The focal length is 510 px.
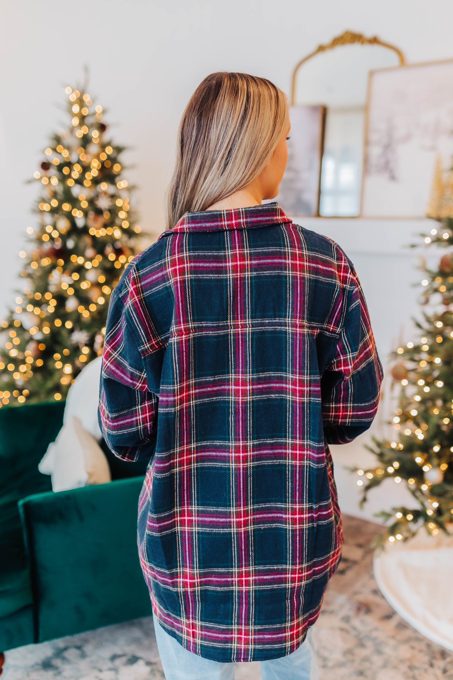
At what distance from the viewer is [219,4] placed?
9.29 ft

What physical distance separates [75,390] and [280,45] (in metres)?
2.11

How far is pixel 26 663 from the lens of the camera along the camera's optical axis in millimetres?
1577

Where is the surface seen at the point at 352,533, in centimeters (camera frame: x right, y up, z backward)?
(57, -88, -228)

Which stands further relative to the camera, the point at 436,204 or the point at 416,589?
the point at 436,204

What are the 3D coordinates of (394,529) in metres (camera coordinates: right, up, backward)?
(0.59, -0.66, -1.76)

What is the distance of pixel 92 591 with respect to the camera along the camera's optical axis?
1466 mm

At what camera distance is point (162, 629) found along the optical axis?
2.90 feet

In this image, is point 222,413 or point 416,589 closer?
point 222,413

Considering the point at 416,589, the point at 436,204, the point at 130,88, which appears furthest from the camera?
the point at 130,88

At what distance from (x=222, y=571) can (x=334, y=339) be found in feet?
1.36

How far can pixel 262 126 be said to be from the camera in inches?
29.0

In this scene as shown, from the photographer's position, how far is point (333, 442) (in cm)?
99

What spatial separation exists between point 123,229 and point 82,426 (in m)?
1.36

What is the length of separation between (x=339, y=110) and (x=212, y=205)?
208cm

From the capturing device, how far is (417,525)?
7.46 ft

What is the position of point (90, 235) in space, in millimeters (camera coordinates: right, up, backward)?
(-717, 549, -2657)

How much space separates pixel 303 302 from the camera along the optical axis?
0.76m

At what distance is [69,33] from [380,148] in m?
2.25

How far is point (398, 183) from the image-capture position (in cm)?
242

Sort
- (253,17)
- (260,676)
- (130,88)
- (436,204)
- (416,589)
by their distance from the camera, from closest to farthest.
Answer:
(260,676)
(416,589)
(436,204)
(253,17)
(130,88)

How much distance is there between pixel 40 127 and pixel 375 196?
8.00 feet
